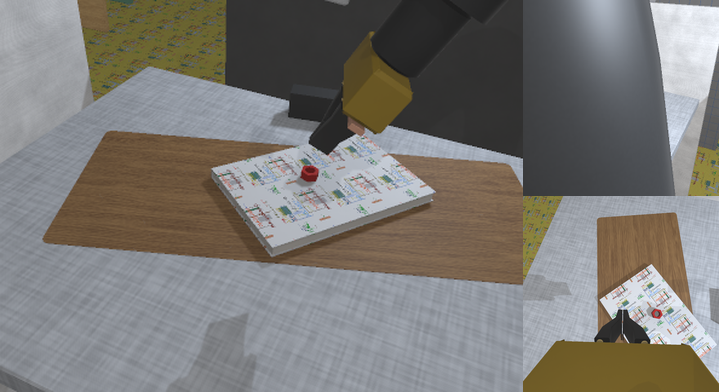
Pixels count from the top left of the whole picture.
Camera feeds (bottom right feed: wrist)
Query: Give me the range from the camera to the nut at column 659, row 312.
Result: 21.8cm
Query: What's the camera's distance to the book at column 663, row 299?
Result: 23.0cm
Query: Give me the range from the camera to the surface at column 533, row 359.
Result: 23.1cm
